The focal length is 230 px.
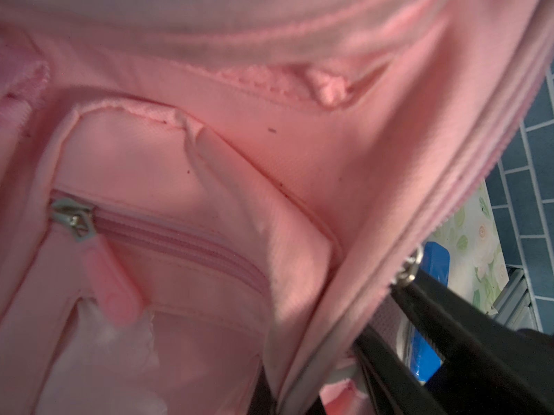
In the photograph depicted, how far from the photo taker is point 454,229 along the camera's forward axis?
36.2cm

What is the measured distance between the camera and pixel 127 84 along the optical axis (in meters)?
0.074

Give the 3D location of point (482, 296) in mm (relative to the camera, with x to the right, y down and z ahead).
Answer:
(354, 143, 380)

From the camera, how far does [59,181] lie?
80 mm

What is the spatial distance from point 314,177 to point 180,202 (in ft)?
0.152

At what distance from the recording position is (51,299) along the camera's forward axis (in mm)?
82

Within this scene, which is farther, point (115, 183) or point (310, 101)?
point (115, 183)

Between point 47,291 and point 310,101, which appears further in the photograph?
point 47,291

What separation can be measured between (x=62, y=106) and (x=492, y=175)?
2.103 feet

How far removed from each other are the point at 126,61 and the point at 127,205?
4.0 cm

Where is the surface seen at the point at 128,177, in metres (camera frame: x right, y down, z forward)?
(-0.049, -0.009, 0.079)

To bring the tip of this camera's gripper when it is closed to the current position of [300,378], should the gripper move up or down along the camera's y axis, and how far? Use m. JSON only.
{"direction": "up", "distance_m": 0.019}

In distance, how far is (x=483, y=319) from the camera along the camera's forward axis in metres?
0.061

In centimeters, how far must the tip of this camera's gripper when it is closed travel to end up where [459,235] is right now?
40.3

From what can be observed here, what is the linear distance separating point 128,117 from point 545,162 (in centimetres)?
61.6

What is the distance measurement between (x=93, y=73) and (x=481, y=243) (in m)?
0.538

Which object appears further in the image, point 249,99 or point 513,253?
point 513,253

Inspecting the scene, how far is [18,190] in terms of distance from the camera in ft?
0.265

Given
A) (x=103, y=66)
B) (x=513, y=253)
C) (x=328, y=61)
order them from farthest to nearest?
1. (x=513, y=253)
2. (x=103, y=66)
3. (x=328, y=61)

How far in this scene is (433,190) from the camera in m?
0.047

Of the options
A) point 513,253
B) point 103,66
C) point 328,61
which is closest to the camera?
point 328,61

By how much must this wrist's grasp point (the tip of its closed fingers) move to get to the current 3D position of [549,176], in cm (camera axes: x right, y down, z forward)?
(48.0, -10.9, 31.5)

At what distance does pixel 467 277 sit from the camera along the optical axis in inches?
14.34

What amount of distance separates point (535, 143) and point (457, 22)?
561 millimetres

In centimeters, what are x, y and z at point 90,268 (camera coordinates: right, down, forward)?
(-6.3, 1.9, 7.9)

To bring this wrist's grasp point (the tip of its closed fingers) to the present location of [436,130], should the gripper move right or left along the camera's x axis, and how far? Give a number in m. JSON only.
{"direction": "right", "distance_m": 0.030}

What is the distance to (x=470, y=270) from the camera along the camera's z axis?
1.212 feet
